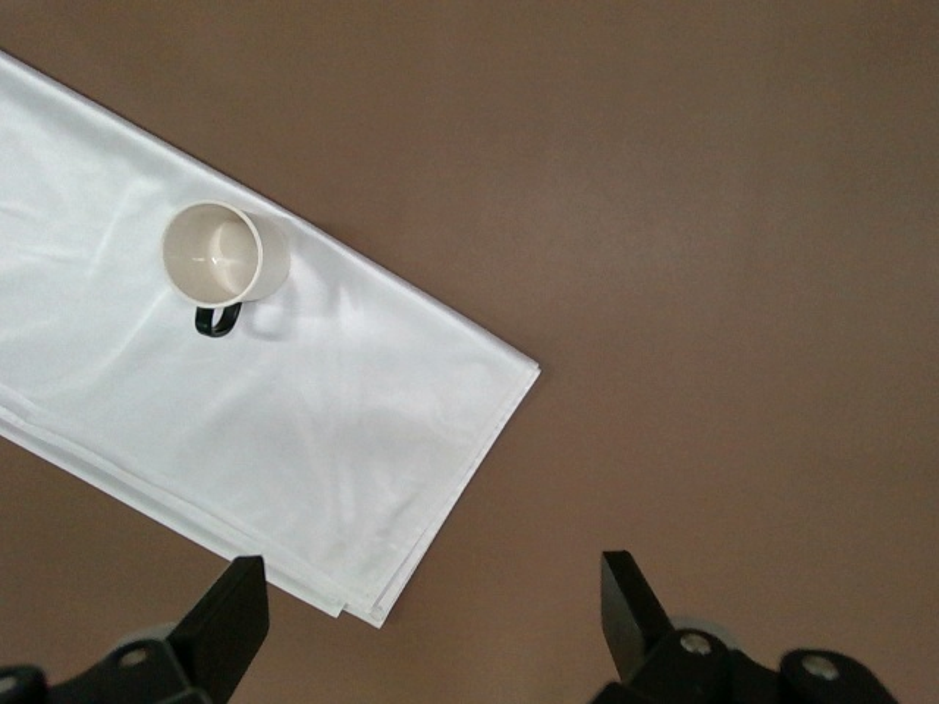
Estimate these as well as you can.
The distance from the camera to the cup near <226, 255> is 0.58 meters.
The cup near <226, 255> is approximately 0.10 meters in width.
